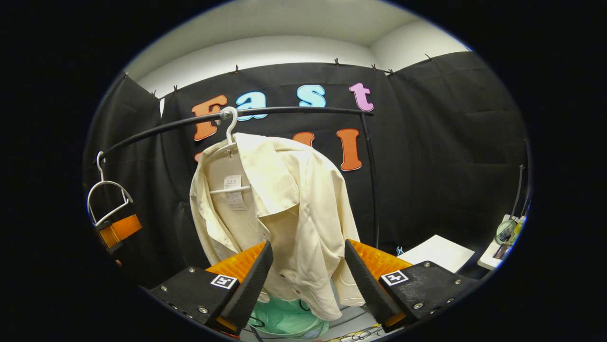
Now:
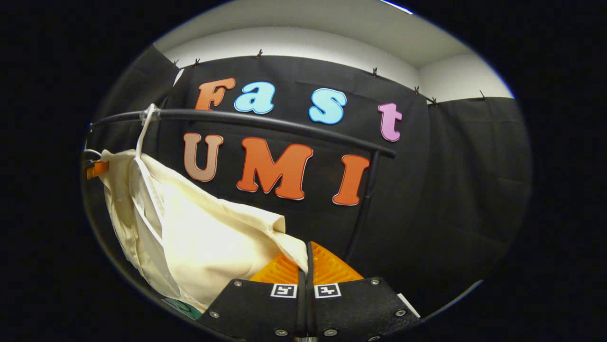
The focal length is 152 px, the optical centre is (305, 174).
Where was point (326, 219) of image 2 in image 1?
hidden
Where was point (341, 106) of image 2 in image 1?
[322, 95]
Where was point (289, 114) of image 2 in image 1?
[285, 112]
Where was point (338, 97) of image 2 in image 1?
[317, 89]
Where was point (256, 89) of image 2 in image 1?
[248, 99]
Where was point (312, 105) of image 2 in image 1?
[300, 101]
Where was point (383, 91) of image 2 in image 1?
[349, 75]
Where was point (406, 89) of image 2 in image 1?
[365, 68]
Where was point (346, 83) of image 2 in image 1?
[318, 76]
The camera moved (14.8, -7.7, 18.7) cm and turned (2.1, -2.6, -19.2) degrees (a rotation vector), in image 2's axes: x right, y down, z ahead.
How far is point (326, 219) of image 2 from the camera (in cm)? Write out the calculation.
Match in image 1: hidden, so can't triangulate
Depth by eye ≈ 79.2 cm
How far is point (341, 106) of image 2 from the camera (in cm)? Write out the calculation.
Match in image 1: (322, 95)
Lens distortion: too large to triangulate
Depth by eye ≈ 75.5 cm
